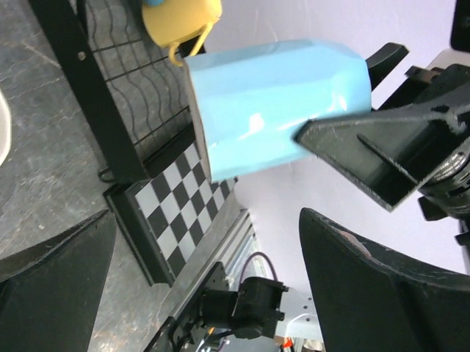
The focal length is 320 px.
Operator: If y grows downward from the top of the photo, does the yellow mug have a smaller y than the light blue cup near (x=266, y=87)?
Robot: yes
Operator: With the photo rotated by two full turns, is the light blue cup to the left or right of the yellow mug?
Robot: right
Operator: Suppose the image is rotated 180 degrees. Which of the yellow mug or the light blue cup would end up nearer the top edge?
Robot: the light blue cup
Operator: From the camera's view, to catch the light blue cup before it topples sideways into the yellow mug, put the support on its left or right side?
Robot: left
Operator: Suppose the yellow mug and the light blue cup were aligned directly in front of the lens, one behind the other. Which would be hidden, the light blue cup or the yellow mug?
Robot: the yellow mug
